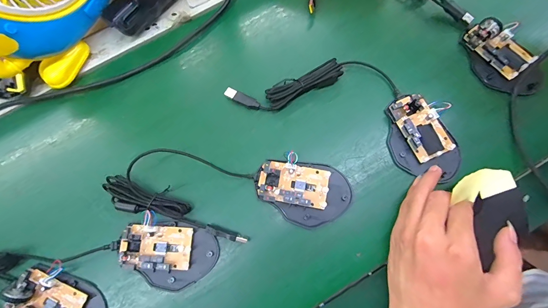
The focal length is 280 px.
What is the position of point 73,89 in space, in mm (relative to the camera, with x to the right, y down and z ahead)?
(-263, -85, 370)

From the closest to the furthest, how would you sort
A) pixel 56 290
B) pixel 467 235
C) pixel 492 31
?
pixel 467 235
pixel 56 290
pixel 492 31

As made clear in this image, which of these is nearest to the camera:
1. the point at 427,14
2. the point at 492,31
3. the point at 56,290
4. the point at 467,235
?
the point at 467,235

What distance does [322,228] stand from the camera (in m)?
0.314

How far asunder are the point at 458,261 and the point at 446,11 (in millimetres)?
320

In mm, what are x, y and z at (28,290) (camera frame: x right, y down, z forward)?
(-259, 144, 297)

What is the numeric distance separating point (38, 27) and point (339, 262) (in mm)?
427

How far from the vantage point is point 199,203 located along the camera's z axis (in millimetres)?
332

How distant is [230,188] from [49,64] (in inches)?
11.45

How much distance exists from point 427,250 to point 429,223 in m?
0.025

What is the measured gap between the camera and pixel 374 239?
31.5 cm

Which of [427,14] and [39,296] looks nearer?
[39,296]

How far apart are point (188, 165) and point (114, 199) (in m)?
0.090

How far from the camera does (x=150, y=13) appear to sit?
396mm

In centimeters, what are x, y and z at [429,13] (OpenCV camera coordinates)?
(21.2, -19.2, 38.3)

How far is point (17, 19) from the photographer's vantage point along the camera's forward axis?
0.298m

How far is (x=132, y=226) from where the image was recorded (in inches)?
12.54

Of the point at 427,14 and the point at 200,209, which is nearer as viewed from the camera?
the point at 200,209

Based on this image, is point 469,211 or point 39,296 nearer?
point 469,211

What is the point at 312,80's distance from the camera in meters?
0.346

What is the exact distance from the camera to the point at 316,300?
30.2 centimetres

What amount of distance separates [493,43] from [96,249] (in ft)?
1.793

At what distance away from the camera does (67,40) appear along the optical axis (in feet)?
1.160
